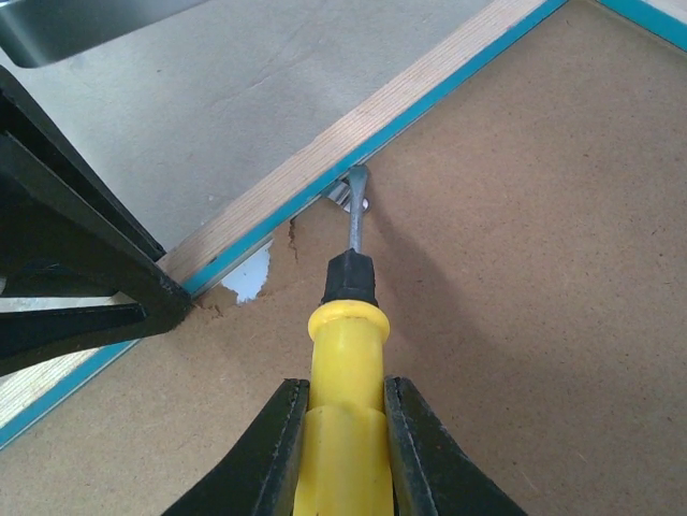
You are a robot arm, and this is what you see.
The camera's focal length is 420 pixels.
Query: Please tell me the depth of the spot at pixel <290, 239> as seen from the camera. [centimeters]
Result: 14.4
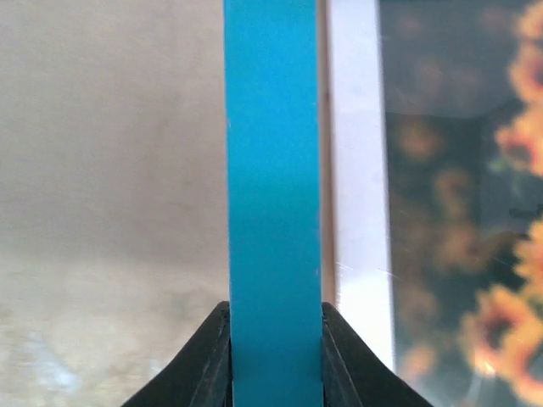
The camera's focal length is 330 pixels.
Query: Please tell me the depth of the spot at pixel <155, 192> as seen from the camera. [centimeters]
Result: 16.6
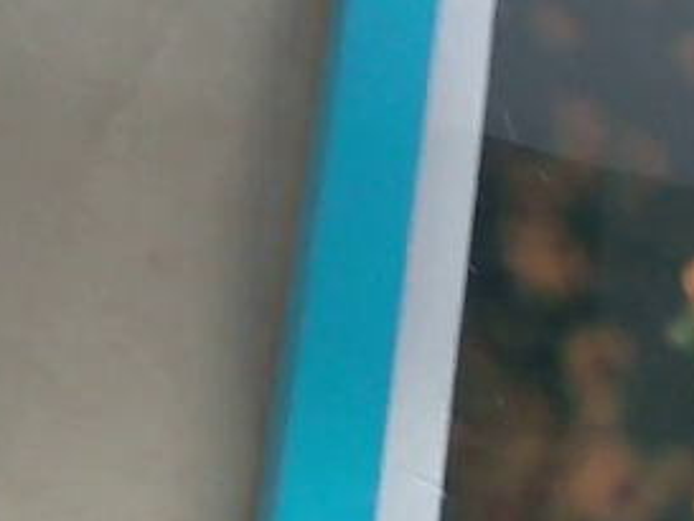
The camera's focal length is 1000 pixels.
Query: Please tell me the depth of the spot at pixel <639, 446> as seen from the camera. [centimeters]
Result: 23.7
